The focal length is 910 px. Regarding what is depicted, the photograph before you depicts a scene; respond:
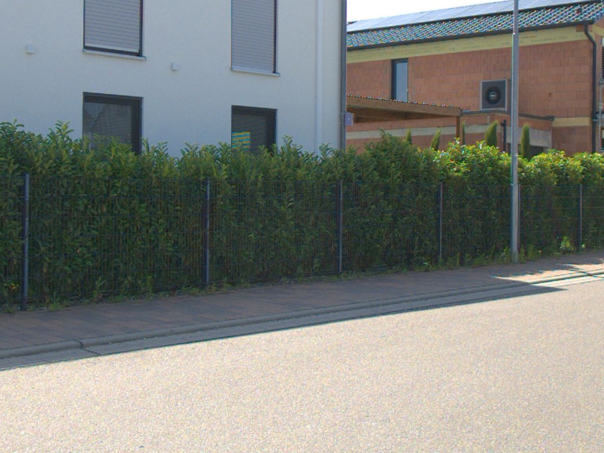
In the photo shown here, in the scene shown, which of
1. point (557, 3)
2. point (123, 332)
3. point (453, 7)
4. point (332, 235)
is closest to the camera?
point (123, 332)

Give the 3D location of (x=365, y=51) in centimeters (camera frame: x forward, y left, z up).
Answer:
(3328, -231, 612)

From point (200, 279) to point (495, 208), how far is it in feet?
22.4

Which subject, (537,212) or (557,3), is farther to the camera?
(557,3)

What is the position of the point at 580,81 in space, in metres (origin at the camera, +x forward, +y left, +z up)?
(28.74, -8.59, 4.28)

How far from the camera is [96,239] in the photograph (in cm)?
1003

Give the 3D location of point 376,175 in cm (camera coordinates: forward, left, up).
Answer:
(1375, -111, 73)

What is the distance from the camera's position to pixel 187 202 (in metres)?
11.0

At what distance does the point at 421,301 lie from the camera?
11.2 m

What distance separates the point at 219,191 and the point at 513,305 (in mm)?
3770

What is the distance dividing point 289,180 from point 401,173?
2.33m

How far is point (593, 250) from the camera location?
730 inches

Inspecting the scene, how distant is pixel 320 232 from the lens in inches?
500

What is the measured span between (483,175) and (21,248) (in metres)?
9.21

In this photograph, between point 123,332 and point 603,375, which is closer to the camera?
point 603,375

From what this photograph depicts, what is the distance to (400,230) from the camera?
14.1m

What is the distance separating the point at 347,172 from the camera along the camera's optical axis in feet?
44.0

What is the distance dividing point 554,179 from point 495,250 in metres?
2.38

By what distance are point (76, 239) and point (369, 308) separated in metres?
3.38

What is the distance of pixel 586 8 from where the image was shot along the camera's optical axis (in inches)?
1178

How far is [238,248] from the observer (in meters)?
11.6

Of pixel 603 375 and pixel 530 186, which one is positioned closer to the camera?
pixel 603 375

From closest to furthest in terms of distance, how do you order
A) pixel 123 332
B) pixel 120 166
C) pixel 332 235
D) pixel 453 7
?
1. pixel 123 332
2. pixel 120 166
3. pixel 332 235
4. pixel 453 7
